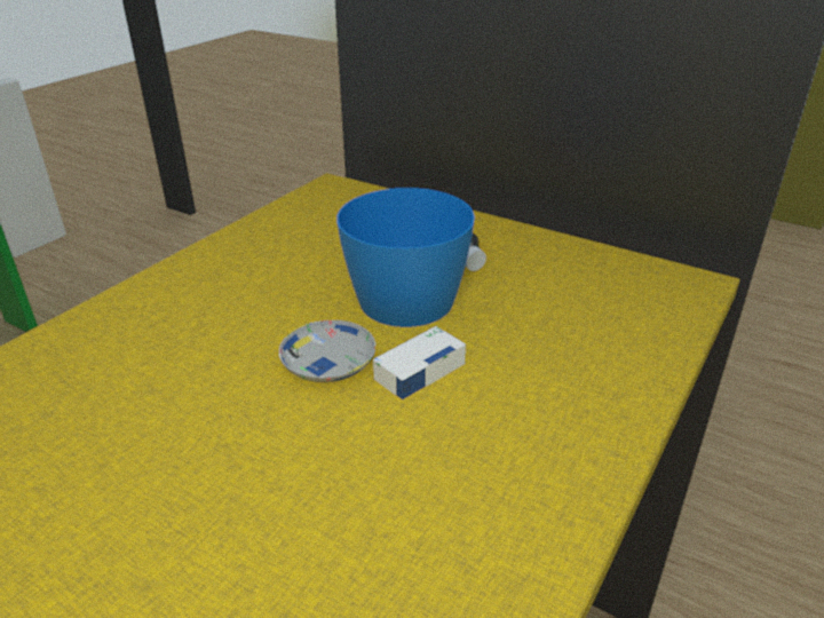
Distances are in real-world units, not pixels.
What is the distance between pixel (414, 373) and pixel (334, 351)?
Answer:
117 mm.
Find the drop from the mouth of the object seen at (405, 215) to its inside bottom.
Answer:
114 mm.
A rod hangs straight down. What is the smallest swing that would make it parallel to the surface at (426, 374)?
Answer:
1°.
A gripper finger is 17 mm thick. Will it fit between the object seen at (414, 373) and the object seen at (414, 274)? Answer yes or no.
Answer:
Yes.
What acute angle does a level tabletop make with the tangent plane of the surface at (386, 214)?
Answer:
82°.
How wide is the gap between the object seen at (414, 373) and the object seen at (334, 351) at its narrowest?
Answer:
9 mm.
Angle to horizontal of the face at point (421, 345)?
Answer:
0°.
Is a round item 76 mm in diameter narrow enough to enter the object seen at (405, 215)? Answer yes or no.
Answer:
Yes.
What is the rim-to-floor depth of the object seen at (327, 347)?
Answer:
16 mm.
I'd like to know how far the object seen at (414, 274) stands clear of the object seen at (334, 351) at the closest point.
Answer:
35 mm.
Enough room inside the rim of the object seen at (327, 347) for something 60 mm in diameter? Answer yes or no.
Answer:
Yes.
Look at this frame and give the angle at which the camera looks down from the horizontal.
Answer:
33°.
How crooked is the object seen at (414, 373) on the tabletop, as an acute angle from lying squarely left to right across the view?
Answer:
42°.
